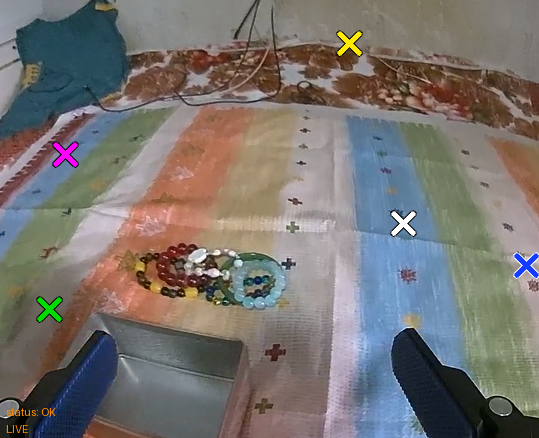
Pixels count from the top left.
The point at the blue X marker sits 38 cm from the camera.
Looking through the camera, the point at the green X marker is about 33 cm away.
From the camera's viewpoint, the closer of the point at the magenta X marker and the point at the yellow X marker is the point at the magenta X marker.
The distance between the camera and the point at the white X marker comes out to 45 cm.
